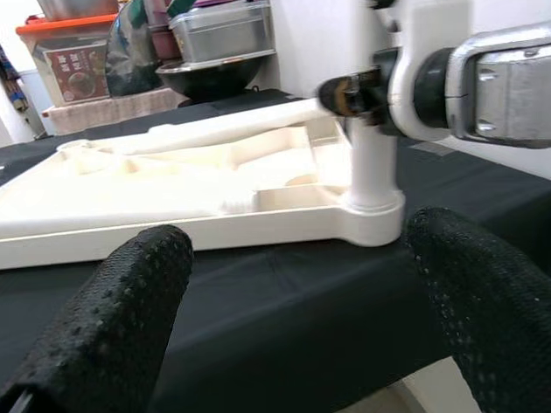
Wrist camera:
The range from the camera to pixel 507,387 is 6 centimeters.
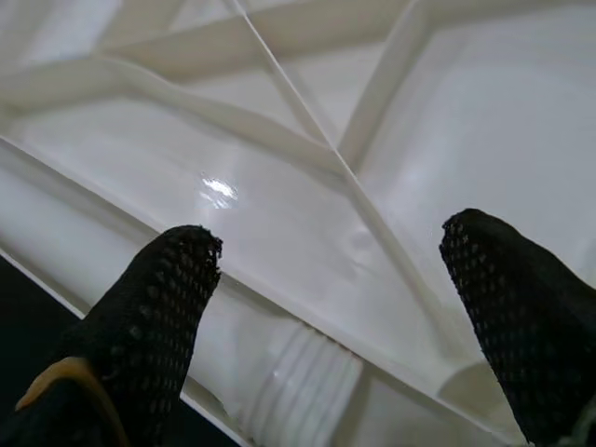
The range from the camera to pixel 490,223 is 8 centimeters.
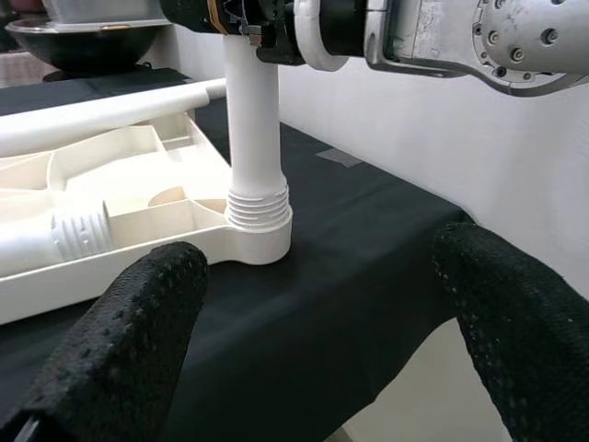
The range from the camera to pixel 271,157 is 26 centimeters.
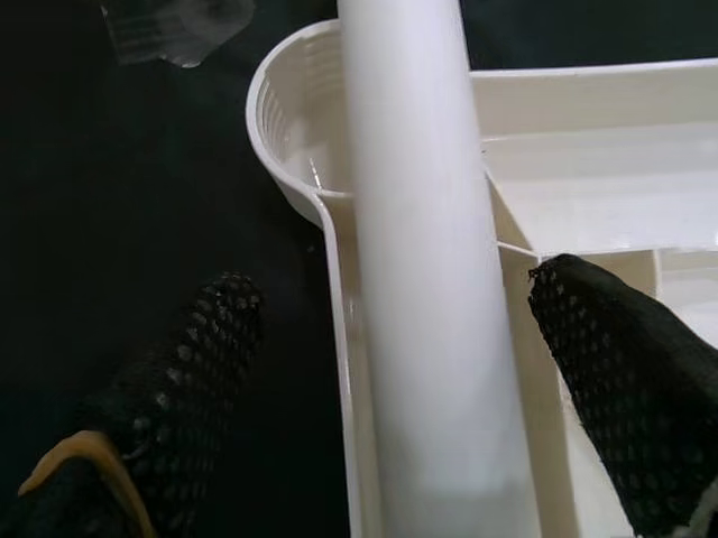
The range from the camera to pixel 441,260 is 9 centimeters.
